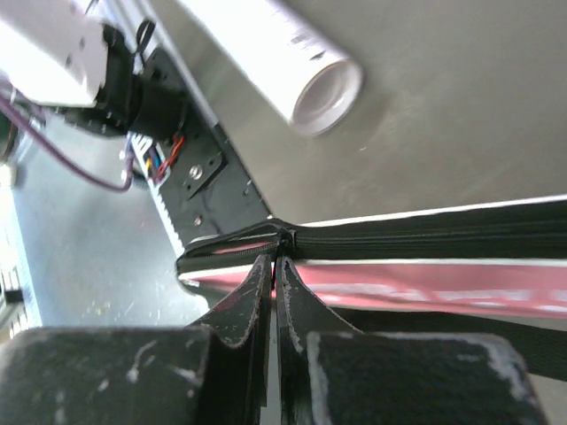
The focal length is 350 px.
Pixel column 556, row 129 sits 21 centimetres from the camera.
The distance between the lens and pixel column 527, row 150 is 22 centimetres.
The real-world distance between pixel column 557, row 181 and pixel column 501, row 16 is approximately 12 centimetres.
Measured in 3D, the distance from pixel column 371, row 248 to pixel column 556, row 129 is 17 centimetres.
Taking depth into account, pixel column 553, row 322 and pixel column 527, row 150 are 11 centimetres apart.
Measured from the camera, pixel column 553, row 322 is 21 centimetres away.
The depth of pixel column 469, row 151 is 24 centimetres.
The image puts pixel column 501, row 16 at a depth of 23 centimetres.
